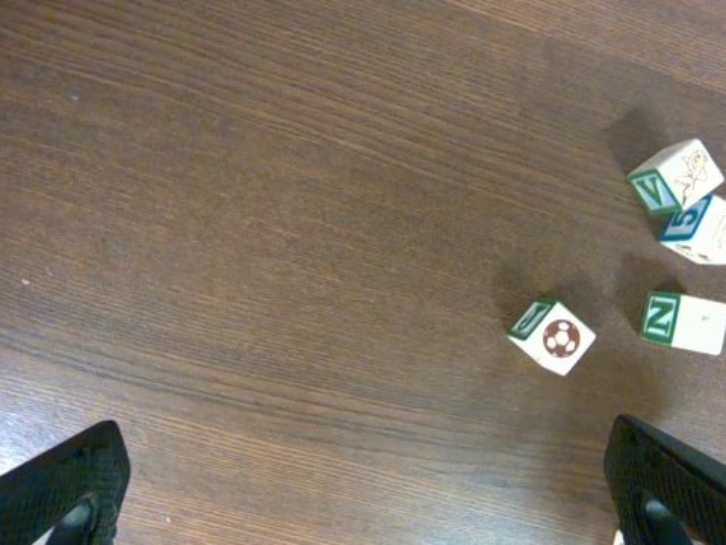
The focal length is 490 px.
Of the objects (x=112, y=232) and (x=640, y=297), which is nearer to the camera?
(x=112, y=232)

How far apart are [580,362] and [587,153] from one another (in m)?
0.13

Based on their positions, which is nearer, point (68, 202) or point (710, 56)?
point (68, 202)

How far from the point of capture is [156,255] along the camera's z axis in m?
0.28

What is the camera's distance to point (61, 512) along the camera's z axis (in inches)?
3.01

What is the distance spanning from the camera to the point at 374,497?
0.29 meters

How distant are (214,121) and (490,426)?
24.5 centimetres

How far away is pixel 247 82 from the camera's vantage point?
0.29 metres

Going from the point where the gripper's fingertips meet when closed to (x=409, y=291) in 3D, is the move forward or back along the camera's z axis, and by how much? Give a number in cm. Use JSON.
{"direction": "forward", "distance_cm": 19.8}

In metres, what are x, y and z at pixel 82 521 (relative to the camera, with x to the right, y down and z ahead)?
(-0.048, 0.043, 0.084)

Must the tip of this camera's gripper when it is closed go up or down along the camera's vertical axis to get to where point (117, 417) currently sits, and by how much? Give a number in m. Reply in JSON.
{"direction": "down", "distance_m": 0.049}

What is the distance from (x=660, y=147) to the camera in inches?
11.92

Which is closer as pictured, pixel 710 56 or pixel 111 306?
pixel 111 306

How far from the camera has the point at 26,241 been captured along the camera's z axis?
279 mm

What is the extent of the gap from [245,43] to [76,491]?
268mm

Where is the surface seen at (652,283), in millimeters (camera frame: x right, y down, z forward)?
(182, 7, 303)

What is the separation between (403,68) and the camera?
292 millimetres

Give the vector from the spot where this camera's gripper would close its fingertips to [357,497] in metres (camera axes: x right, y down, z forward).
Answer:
(-0.004, 0.100, 0.198)

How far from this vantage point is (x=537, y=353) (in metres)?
0.27

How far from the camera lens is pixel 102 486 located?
0.287ft

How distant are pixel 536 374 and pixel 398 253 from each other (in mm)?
113

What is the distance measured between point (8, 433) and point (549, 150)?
358 millimetres

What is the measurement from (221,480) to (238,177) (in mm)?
177

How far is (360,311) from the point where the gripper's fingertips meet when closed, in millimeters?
197

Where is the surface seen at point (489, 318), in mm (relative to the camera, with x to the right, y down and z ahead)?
(77, 28, 297)
